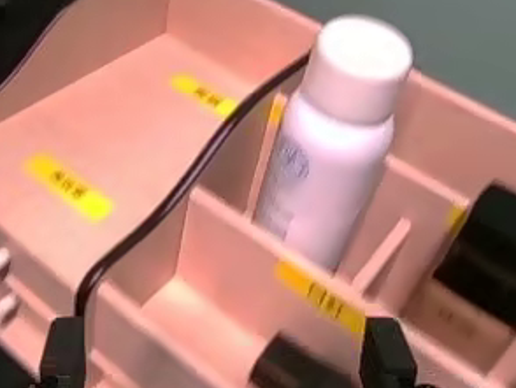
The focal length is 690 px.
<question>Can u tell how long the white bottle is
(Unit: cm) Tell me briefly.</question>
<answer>Approximately 10 cm.</answer>
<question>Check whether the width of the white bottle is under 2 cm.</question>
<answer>no</answer>
